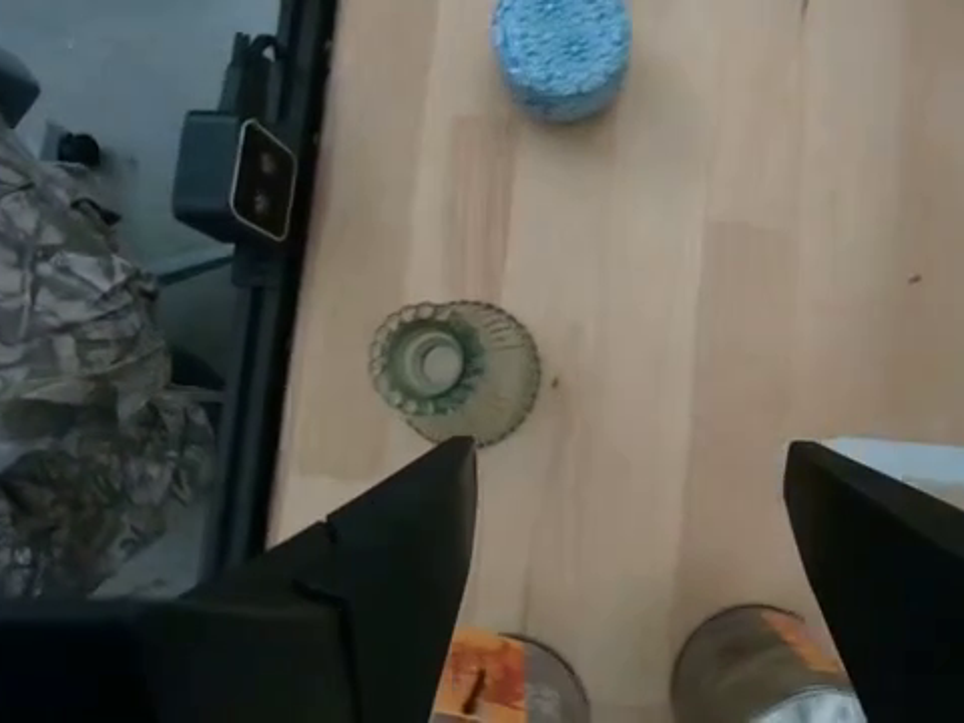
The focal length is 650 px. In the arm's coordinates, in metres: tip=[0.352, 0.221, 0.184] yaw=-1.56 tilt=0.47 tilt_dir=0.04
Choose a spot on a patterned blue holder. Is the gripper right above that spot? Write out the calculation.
Patterned blue holder: pixel (561, 39)
Where the gripper would land: (606, 446)
Error right in the picture ≈ -0.021 m
Error up in the picture ≈ 0.175 m
Picture right, in the arm's axes = (cos(yaw), sin(yaw)) = (cos(-1.56), sin(-1.56)) = (0.011, -1.000)
Picture up, in the arm's axes = (-sin(yaw), cos(yaw)) = (1.000, 0.011)
Move = error right * picture right + error up * picture up = -0.021 * (0.011, -1.000) + 0.175 * (1.000, 0.011) = (0.175, 0.023) m
Goal = tip + move = (0.352, 0.221) + (0.175, 0.023) = (0.527, 0.244) m
Length of the move = sqrt(0.175^2 + 0.023^2) = 0.177 m
Lined up (within 0.02 m)? 0.177 >= 0.02, so no
